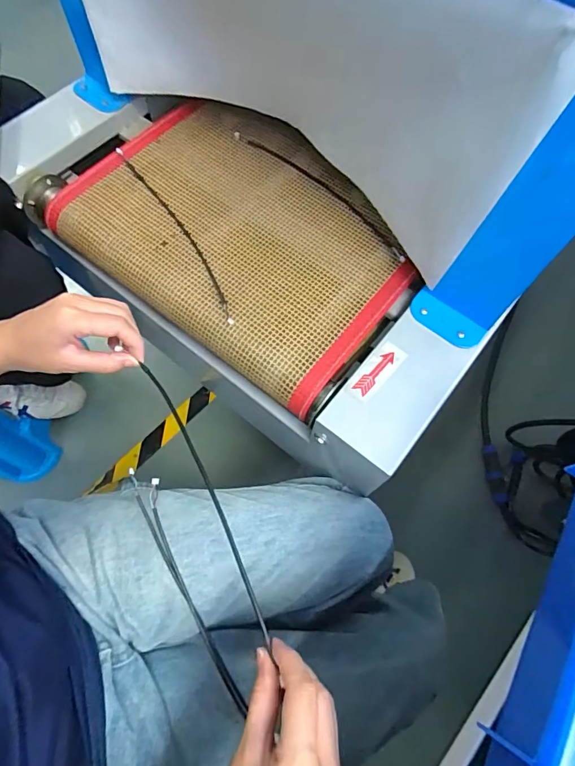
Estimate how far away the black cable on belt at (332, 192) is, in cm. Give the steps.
Edge pixels: (237, 131), (407, 258)
True size ~ 25.6 cm
Size in the image = sqrt((407 - 237)**2 + (258 - 131)**2) = 212 px
Focal length ~ 440 px
Depth = focal length * true size / size in the image = 440 * 25.6 / 212 = 53.1 cm
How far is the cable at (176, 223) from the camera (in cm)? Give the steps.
Edge pixels: (117, 148), (232, 321)
True size ~ 23.9 cm
Size in the image = sqrt((232 - 117)**2 + (321 - 148)**2) = 208 px
Depth = focal length * true size / size in the image = 440 * 23.9 / 208 = 50.6 cm
